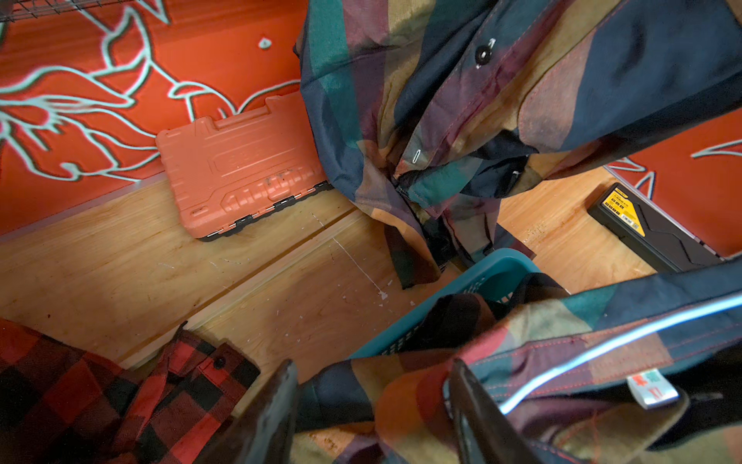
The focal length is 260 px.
Input: Teleop here, how wide is the little white label located at (650, 392) so I can set the jaws (cm)?
Output: About 1.8 cm.
Input: What's the depth to the orange case located at (241, 168) (cm)?
Output: About 39.8 cm.
